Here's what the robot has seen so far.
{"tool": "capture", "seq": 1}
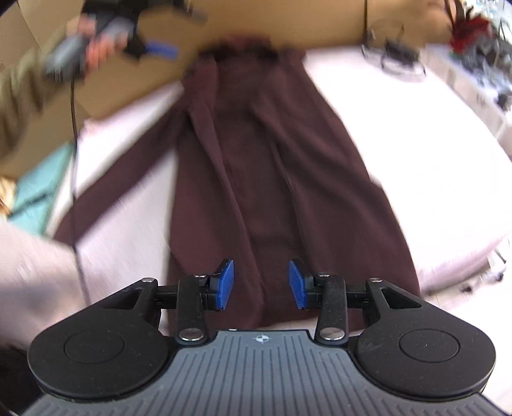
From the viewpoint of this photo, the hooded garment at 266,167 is 28 cm away.
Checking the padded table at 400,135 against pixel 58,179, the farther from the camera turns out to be pixel 58,179.
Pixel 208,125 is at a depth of 34 cm.
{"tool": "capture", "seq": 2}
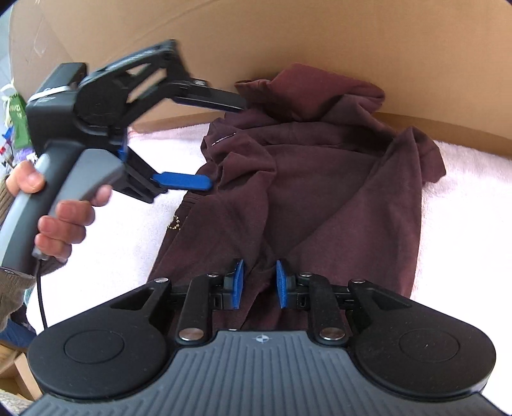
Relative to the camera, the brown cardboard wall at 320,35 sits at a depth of 19 cm.
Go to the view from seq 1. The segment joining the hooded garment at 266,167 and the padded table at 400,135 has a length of 19 cm.
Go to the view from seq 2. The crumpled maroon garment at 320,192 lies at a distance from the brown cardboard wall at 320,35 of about 16 cm.
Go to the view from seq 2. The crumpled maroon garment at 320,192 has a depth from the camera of 18 cm.
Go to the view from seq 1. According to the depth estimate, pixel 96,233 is 31 cm from the camera.
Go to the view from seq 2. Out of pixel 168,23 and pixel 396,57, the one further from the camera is pixel 168,23.
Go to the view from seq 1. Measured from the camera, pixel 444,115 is 27 cm away.
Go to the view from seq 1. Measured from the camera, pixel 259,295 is 21 cm away.
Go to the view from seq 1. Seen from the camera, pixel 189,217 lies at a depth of 27 cm.
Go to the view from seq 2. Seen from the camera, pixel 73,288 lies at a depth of 28 cm.
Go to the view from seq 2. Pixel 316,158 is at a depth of 19 cm.
